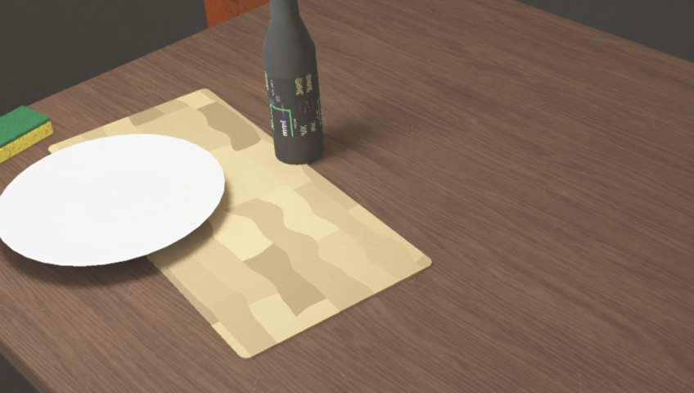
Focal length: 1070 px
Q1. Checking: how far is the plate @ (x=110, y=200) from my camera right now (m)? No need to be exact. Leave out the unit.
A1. 1.2

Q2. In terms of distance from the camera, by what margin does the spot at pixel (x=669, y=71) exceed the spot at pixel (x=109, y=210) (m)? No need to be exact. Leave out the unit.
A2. 0.2

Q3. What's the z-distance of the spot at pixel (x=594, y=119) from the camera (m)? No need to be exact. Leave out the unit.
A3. 1.3

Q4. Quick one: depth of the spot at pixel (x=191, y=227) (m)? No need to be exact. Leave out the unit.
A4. 1.1

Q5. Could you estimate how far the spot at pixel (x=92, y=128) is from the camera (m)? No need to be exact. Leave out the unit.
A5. 1.4

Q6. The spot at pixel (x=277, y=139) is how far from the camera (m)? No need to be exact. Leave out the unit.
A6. 1.2

